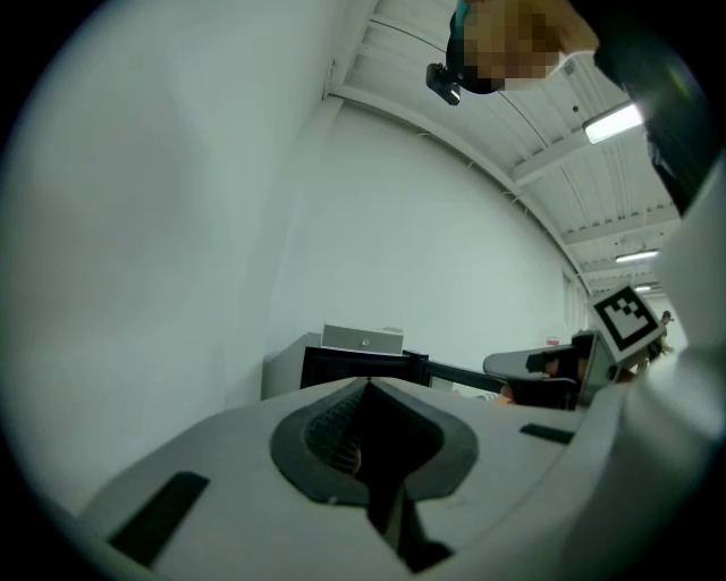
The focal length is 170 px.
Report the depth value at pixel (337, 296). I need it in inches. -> about 31.3 inches
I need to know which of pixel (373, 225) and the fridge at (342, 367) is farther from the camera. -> pixel (373, 225)
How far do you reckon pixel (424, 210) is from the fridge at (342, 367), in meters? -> about 1.043 meters
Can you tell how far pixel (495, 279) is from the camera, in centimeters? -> about 117.2 centimeters
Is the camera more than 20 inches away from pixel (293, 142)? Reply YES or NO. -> YES
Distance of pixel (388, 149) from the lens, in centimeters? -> about 101.5 centimeters
